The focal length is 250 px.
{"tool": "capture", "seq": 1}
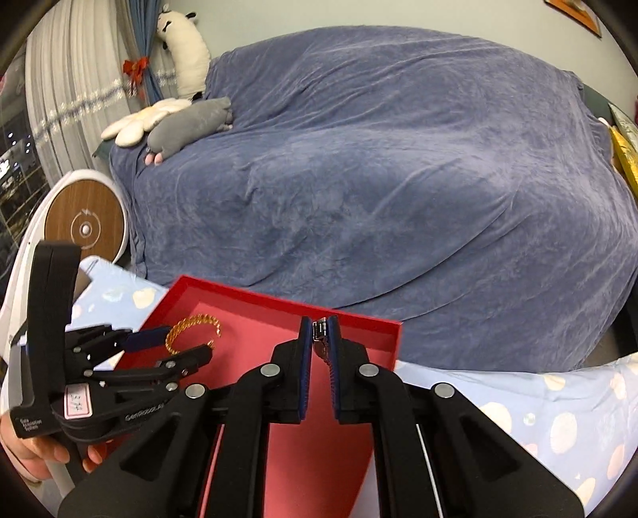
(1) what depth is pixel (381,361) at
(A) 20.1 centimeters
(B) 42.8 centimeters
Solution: A
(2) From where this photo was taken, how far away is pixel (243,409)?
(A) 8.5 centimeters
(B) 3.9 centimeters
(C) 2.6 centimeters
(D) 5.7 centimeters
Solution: D
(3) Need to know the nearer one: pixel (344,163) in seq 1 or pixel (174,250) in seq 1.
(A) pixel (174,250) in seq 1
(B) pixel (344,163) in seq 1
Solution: B
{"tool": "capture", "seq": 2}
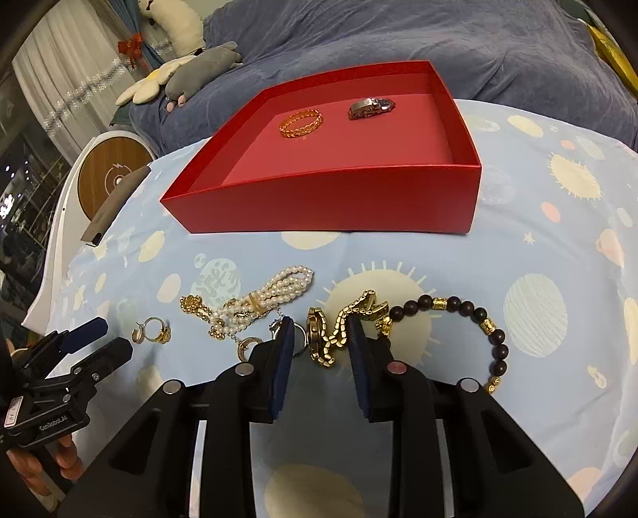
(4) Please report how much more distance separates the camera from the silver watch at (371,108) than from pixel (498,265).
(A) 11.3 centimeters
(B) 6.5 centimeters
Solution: A
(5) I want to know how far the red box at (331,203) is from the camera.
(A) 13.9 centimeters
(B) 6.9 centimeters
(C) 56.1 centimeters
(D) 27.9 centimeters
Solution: A
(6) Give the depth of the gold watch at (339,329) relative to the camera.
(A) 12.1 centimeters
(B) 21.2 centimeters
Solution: A
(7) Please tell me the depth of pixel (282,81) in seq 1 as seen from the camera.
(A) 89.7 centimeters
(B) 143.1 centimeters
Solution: A
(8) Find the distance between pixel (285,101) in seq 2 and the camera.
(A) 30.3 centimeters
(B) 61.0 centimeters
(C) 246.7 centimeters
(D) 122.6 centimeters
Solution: A
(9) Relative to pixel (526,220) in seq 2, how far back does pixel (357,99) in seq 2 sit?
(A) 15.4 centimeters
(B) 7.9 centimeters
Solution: A
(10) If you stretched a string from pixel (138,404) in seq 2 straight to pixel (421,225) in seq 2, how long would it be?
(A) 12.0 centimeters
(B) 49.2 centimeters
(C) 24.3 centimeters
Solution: C
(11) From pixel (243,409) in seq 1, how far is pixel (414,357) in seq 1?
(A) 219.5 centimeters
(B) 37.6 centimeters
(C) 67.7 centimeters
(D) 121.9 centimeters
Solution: C
